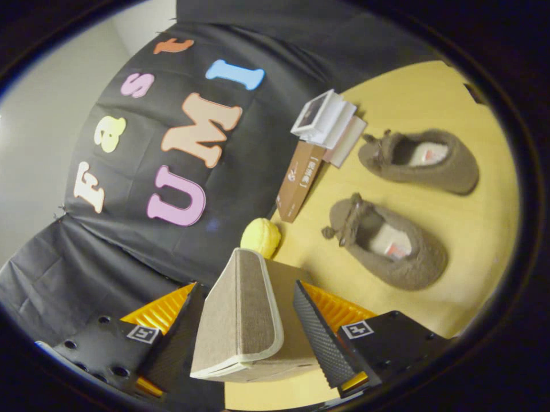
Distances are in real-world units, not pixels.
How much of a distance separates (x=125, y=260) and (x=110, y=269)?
125mm

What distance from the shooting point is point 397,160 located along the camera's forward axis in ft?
0.734

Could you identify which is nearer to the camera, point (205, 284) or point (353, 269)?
point (353, 269)

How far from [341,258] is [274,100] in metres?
0.865

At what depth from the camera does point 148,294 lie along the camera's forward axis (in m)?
0.712

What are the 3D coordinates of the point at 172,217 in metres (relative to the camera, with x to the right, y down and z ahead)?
(-0.545, 0.069, 0.894)

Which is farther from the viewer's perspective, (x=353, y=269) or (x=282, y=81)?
(x=282, y=81)

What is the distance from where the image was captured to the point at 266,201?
37.27 inches

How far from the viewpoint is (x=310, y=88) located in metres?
0.799

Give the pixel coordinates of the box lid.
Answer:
[236,315]

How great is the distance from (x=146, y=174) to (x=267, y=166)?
63.4 cm

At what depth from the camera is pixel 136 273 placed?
77.2 centimetres

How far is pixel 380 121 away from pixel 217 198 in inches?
31.38

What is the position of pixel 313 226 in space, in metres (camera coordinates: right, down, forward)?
(0.098, 0.059, 0.463)

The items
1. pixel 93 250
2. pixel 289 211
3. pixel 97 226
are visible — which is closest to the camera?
pixel 289 211

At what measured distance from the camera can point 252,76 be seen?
0.738 m

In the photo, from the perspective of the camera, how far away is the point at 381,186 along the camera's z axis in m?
0.310

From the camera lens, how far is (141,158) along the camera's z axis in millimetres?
770
